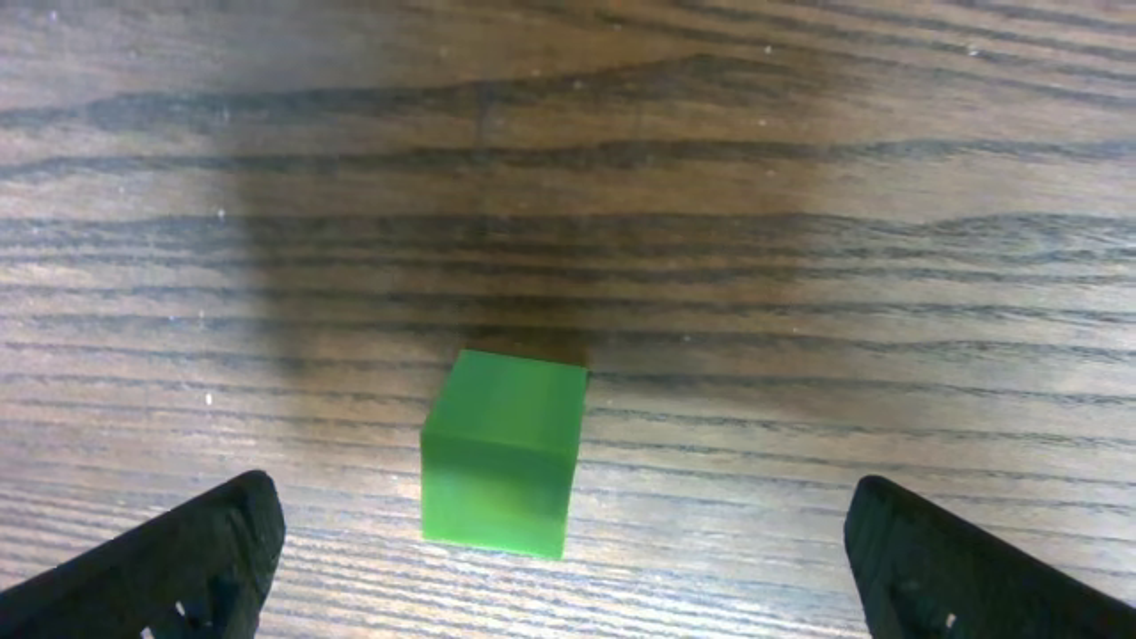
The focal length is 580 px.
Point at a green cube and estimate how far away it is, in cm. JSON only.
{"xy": [506, 451], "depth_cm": 9.3}
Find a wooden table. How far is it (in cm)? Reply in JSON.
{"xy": [852, 212], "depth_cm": 9.7}
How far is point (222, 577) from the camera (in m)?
0.085
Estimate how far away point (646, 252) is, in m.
0.104
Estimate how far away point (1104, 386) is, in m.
0.107
